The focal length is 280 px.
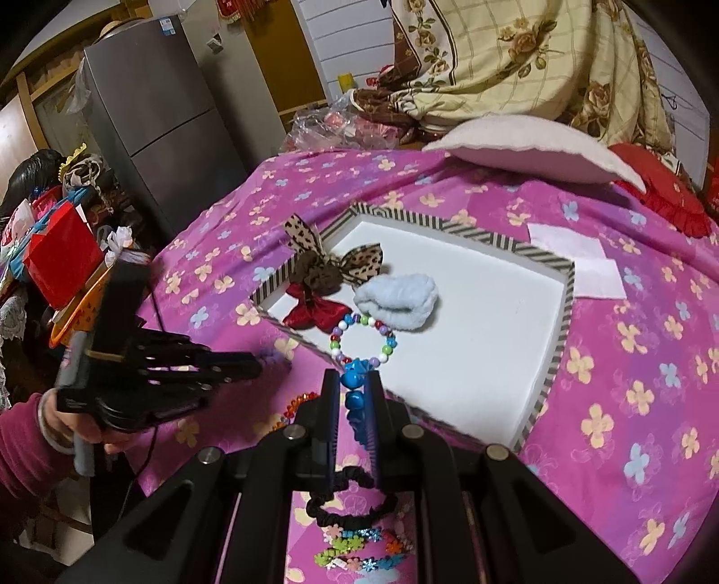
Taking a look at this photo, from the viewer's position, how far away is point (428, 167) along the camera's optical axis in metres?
0.493

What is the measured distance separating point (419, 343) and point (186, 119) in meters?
1.439

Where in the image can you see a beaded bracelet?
(361,339)

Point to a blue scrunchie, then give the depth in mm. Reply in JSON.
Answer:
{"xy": [398, 300], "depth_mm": 262}

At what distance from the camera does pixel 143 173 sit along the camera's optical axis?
0.867m

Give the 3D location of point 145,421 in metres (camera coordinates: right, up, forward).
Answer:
(-0.128, -0.073, 0.129)

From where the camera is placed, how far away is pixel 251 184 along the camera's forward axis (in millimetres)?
707

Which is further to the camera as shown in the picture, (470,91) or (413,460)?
(470,91)

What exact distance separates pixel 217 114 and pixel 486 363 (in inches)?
62.03

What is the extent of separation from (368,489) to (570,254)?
36.7cm

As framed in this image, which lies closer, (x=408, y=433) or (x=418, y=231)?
(x=408, y=433)

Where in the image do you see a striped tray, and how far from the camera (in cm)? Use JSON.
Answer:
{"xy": [565, 288], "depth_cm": 23.5}

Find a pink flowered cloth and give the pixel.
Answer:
(607, 360)

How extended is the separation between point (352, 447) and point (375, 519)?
0.071 metres

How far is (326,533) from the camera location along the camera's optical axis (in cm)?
15.9

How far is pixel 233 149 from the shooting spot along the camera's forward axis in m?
1.244

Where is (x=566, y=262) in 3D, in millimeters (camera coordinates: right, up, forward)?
(247, 50, 233)

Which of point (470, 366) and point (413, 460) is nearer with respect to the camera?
point (413, 460)

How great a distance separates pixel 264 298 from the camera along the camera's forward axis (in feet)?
1.137

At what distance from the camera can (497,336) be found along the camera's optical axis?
24.4 cm

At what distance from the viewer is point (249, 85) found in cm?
114.3
